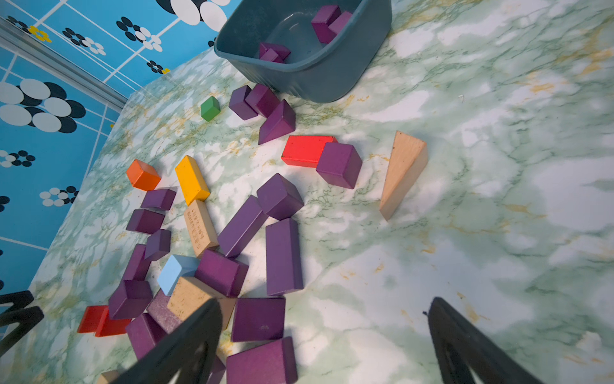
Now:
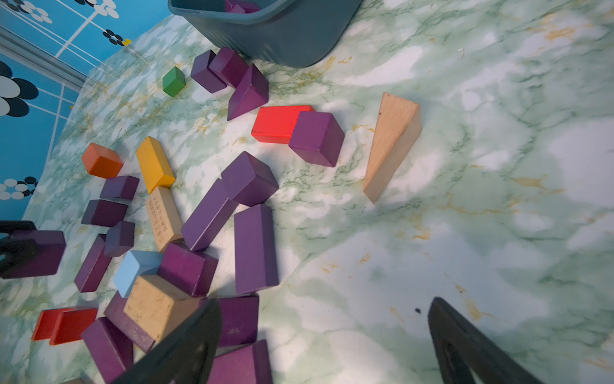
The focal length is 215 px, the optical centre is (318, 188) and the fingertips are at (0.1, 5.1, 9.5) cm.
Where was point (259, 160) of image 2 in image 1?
[288, 180]
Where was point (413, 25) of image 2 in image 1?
[421, 73]
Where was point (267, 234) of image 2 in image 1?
[294, 245]
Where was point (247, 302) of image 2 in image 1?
[275, 303]
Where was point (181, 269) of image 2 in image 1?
[217, 272]
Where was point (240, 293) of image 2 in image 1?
[270, 294]
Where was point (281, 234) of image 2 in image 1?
[306, 244]
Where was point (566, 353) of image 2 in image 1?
[548, 350]
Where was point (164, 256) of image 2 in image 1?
[201, 261]
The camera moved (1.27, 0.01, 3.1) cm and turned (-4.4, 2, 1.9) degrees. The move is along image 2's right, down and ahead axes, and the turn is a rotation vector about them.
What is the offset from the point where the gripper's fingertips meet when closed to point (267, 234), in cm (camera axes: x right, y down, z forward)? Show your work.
Match in image 1: (294, 245)
Lens distortion: small
With the camera's turn undone = (294, 245) rotated by (4.4, -2, -1.9) degrees = (288, 229)
Disparity in x = 288 - 267 = 21 px
Pixels from centre = 288 - 318 = -30 px
Depth = (focal length * move right - pixels from centre * move ahead) / disparity = (215 * 1.27 - (-30) * 3.1) / 21 = (273.05 - (-93)) / 21 = 366.05 / 21 = 17.4 cm
Right of the camera ≈ -4.2 cm
Down from the camera ≈ 3.5 cm
From the fingertips = (right, down, depth) - fingertips = (-4.2, 3.5, 17.4) - (0.1, 5.1, 9.5) = (-4.3, -1.6, 7.9) cm
Between the fingers? no
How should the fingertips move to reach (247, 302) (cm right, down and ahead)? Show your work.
Match in image 1: (275, 303)
Lens distortion: small
With the camera's turn undone = (275, 303) rotated by (4.4, -2, -1.9) degrees = (272, 285)
Disparity in x = 272 - 247 = 25 px
Pixels from centre = 272 - 318 = -46 px
Depth = (focal length * move right - pixels from centre * move ahead) / disparity = (215 * 1.27 - (-46) * 3.1) / 25 = (273.05 - (-142.6)) / 25 = 415.65 / 25 = 16.6 cm
Right of the camera ≈ -5.6 cm
Down from the camera ≈ 8.3 cm
From the fingertips = (right, down, depth) - fingertips = (-5.6, 8.3, 16.6) - (0.1, 5.1, 9.5) = (-5.7, 3.2, 7.1) cm
Between the fingers? no
